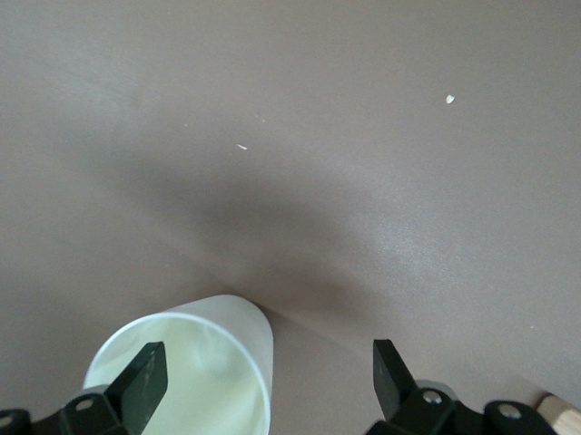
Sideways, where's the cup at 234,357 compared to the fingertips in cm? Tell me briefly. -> Approximately 2.4cm left.
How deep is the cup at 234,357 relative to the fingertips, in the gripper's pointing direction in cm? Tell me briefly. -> About 4.7cm.
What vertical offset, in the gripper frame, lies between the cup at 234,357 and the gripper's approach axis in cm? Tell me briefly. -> I'd say 3.1cm down.
